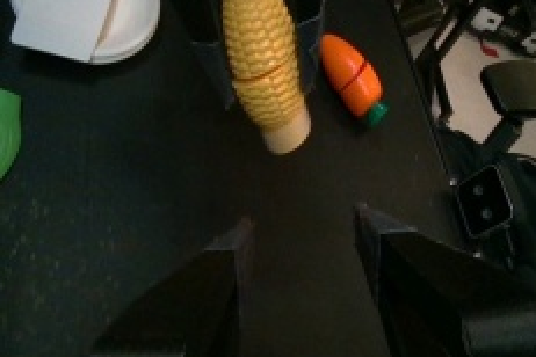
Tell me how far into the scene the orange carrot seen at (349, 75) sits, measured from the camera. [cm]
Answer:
33.6
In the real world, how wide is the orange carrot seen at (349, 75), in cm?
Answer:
3.9
